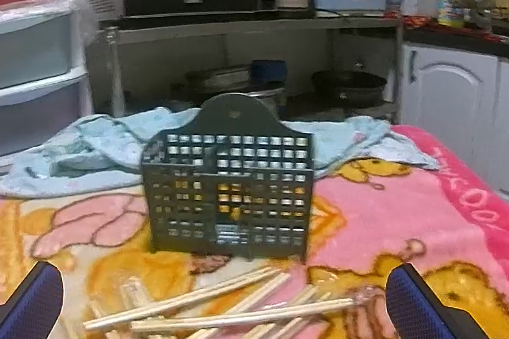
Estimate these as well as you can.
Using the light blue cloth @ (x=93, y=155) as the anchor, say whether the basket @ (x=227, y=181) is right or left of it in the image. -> right
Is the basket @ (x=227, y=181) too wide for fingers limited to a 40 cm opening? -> No
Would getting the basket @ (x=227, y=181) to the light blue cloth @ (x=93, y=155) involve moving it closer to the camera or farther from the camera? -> farther
